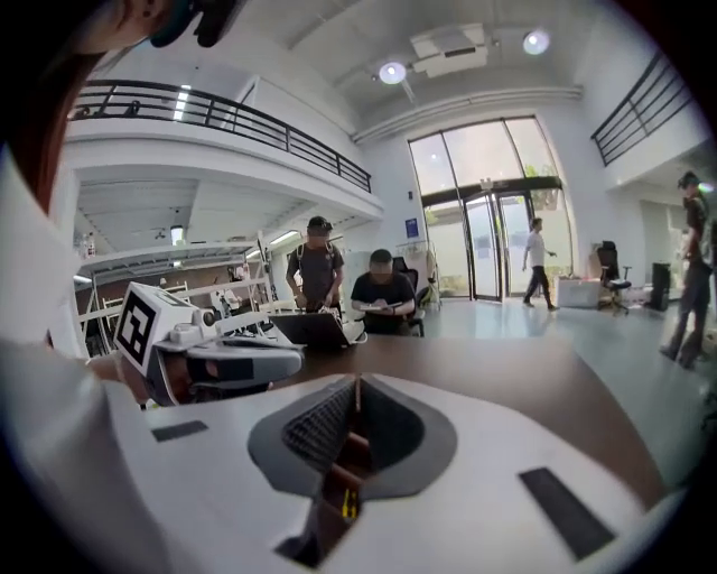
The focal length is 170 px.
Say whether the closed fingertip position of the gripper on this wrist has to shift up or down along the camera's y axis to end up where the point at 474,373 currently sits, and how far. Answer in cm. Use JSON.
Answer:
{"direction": "down", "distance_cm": 19.7}

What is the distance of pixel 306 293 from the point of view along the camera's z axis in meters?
1.63

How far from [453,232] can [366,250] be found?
2.16 meters

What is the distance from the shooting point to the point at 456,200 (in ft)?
10.91

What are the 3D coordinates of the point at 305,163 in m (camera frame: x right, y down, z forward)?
(-0.794, -1.792, 2.051)

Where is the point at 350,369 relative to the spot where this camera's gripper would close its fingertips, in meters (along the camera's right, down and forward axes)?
(-0.029, 0.226, 0.438)

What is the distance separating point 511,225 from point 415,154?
2.87 metres

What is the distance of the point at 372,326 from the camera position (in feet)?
4.60

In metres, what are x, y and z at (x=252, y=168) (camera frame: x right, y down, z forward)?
(-1.244, -1.373, 1.520)

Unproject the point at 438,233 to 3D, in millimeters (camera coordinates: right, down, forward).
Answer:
(1842, -1274, 3691)

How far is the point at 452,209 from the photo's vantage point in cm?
343.9

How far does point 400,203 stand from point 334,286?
3.12 meters

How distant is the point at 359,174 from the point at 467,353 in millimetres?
4319

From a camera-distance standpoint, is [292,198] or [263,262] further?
[292,198]

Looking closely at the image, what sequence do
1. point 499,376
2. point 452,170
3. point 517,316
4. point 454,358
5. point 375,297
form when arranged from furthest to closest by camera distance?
point 452,170 → point 517,316 → point 375,297 → point 454,358 → point 499,376

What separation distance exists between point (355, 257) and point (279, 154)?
8.475ft

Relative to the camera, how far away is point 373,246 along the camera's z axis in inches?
166.68

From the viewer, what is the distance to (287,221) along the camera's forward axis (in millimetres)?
3280

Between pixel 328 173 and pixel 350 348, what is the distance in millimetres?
2798

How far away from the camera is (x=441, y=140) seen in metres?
3.13

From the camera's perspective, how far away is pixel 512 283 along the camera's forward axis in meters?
3.06

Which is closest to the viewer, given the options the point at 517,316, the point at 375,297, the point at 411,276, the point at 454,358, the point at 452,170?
the point at 454,358

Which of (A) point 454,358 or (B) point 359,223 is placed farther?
(B) point 359,223

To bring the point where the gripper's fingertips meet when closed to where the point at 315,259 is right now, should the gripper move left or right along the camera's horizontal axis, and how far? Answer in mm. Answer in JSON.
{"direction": "left", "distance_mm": 421}

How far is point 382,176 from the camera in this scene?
12.415 feet

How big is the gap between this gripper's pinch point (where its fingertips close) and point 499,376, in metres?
0.51

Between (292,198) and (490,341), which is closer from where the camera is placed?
(490,341)
